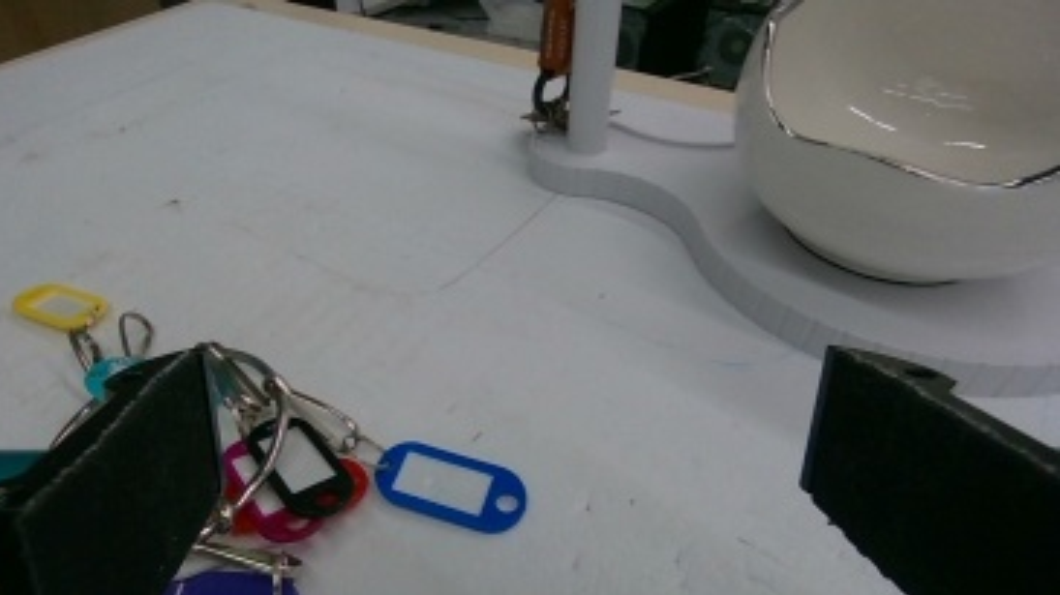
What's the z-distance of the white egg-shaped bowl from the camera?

That's 255 millimeters.

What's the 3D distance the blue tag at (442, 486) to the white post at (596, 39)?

Around 214 millimeters.

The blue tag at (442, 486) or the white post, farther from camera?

Probably the white post.

